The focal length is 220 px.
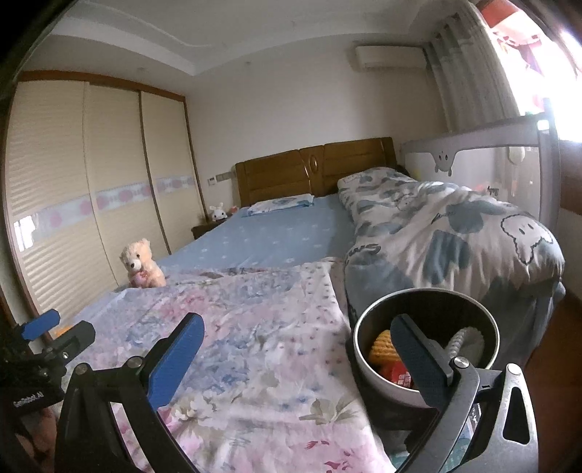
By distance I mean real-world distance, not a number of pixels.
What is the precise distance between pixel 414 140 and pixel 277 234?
142.2 cm

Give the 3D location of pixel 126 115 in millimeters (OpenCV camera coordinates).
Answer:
(-1617, -1282, 1382)

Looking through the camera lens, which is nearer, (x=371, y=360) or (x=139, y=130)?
(x=371, y=360)

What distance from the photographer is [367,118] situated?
2016mm

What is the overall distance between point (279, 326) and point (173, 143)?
262.4cm

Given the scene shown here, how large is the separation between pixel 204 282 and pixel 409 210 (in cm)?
73.8

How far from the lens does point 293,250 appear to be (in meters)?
0.940

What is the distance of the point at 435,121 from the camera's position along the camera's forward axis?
1.840 m

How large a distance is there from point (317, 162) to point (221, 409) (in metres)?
2.336

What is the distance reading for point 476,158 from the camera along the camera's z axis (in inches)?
29.73

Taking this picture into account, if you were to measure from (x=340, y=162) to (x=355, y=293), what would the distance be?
2.058 m

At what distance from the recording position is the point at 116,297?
568 millimetres

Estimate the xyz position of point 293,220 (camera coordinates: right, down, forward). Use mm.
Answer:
(-19, -197, 1490)

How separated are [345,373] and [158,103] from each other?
2.850 meters

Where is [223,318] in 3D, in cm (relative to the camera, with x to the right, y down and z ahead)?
(-13.6, 12.9, 39.2)

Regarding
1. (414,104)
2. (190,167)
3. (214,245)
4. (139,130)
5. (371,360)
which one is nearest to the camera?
(371,360)

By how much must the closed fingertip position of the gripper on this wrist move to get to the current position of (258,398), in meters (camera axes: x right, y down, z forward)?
(-0.043, 0.131, 0.081)

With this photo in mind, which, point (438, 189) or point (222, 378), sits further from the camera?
point (438, 189)

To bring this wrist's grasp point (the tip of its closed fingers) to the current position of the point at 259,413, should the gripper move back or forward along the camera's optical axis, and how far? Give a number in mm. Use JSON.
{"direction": "forward", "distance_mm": 60}

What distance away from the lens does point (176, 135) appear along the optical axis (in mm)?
2141

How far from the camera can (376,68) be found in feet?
5.815

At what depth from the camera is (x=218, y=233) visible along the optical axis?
5.153 feet

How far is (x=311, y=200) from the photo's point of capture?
2067 millimetres

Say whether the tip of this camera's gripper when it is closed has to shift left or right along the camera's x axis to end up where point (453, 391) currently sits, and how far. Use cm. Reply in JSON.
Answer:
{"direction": "right", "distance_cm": 5.1}

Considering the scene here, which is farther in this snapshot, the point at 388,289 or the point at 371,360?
the point at 388,289

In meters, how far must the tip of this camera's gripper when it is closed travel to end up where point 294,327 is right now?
0.217

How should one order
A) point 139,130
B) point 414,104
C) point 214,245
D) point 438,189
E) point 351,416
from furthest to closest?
1. point 414,104
2. point 139,130
3. point 214,245
4. point 438,189
5. point 351,416
